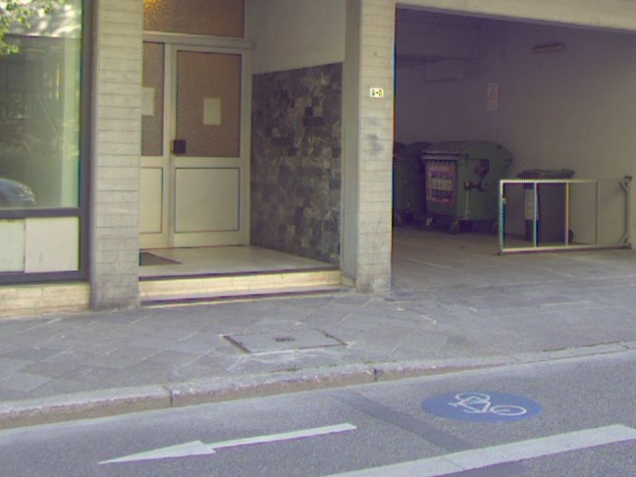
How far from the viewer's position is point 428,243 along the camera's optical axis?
12806 mm

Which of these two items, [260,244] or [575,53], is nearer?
[260,244]

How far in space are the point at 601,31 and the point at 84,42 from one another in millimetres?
8339

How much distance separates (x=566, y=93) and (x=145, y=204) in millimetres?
6848

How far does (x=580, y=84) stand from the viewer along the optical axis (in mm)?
14163

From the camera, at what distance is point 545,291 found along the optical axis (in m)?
9.65

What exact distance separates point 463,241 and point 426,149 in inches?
121

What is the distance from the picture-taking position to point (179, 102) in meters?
11.1

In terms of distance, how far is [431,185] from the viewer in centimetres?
1586

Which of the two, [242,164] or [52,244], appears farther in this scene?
[242,164]

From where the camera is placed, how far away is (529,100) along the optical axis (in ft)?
49.6

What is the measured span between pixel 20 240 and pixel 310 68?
11.7 feet

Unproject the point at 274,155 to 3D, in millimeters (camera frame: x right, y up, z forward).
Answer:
(-518, 949, 11445)

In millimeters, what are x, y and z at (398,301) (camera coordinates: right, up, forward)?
(735, -544, 8780)

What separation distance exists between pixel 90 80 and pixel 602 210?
8406 mm

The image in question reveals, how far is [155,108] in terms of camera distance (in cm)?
1105

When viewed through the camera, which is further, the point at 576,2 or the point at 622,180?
the point at 622,180

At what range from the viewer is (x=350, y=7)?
30.7 feet

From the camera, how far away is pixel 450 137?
1548 cm

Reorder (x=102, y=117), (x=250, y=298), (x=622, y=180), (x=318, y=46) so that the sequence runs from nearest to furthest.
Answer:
1. (x=102, y=117)
2. (x=250, y=298)
3. (x=318, y=46)
4. (x=622, y=180)

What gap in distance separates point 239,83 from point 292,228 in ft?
6.51

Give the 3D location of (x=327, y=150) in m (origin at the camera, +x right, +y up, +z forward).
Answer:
(0.09, 0.86, 9.75)

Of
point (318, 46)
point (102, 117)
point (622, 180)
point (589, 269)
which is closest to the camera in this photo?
point (102, 117)
